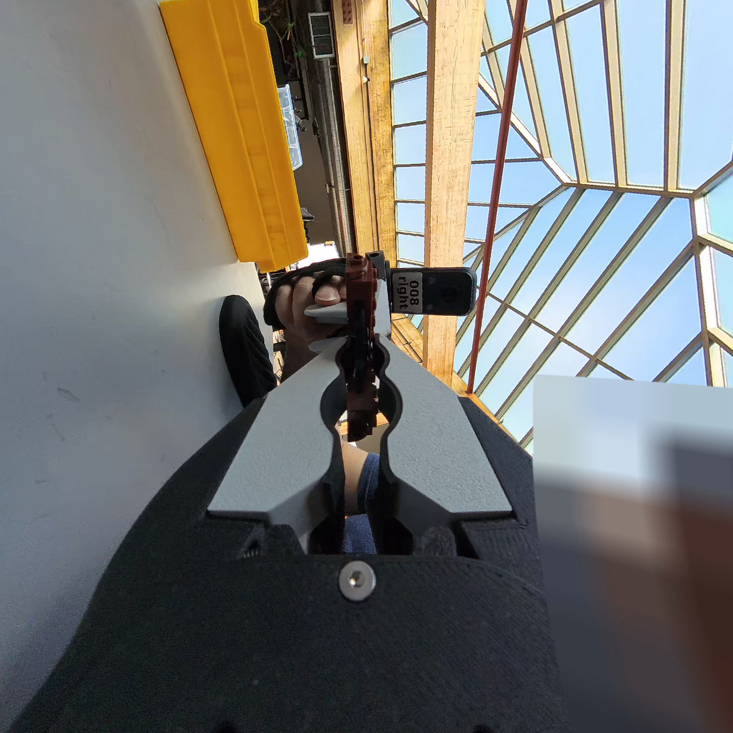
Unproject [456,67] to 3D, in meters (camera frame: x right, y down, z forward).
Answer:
(0.992, -3.316, 3.409)

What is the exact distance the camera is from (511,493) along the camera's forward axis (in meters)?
0.068

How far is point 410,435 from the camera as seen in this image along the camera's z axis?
8.2 cm

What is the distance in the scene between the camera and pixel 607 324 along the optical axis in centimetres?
491.0

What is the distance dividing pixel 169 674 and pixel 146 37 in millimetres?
413

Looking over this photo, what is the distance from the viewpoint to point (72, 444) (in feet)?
0.303

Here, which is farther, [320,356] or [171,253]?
[171,253]

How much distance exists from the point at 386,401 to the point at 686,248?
599.5cm

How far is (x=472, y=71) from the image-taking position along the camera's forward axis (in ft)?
11.347

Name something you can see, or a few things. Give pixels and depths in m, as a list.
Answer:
- yellow bin (238, 131): 0.378 m
- assembly (359, 396): 0.130 m

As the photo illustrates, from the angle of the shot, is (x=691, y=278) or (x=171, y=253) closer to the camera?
(x=171, y=253)

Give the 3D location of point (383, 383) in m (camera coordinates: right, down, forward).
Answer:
(0.006, 0.006, 0.103)

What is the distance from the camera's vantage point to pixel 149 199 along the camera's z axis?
18.8 centimetres

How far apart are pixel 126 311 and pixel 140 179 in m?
0.102

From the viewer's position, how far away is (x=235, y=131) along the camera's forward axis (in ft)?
1.240

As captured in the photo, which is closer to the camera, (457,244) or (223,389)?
(223,389)

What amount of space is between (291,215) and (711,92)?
5.577 meters

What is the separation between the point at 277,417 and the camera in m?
0.089
